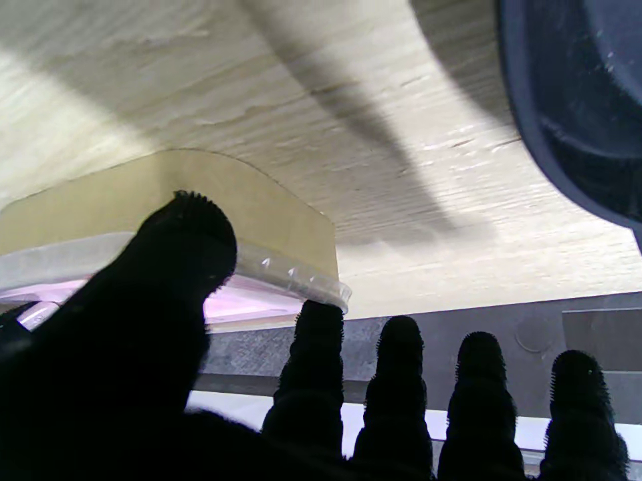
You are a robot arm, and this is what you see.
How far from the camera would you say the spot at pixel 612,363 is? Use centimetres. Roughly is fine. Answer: 29 centimetres
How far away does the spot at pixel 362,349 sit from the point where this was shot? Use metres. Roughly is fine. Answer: 0.41 metres
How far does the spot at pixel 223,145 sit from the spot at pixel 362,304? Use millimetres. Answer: 249 millimetres
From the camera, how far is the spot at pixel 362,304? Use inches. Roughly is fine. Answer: 14 inches
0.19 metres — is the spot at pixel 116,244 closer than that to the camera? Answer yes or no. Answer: yes
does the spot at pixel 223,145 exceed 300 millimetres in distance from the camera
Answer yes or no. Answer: no
